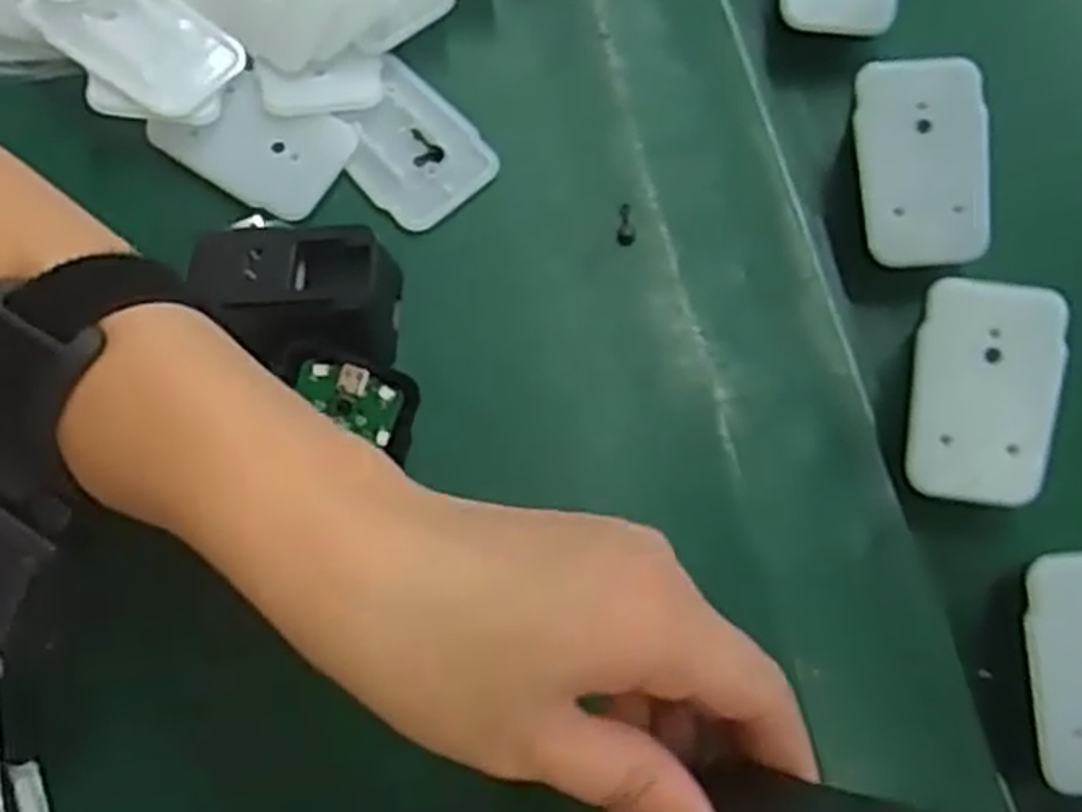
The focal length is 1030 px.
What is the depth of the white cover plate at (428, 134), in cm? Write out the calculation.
Edge pixels: (341, 114), (453, 212)
Real span ≈ 5.4 cm
Span in pixels = √((453 − 341)² + (212 − 114)²) = 149 px
Depth = focal length × real span / span in pixels = 1030 × 5.4 / 149 = 37.3 cm
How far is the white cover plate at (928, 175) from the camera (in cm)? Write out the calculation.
Edge pixels: (919, 58), (931, 266)
Real span ≈ 7.0 cm
Span in pixels = √((931 − 919)² + (266 − 58)²) = 208 px
Depth = focal length × real span / span in pixels = 1030 × 7.0 / 208 = 34.7 cm
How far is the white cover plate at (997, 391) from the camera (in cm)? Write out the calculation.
Edge pixels: (987, 281), (987, 505)
Real span ≈ 7.1 cm
Span in pixels = 505 − 281 = 224 px
Depth = focal length × real span / span in pixels = 1030 × 7.1 / 224 = 32.6 cm
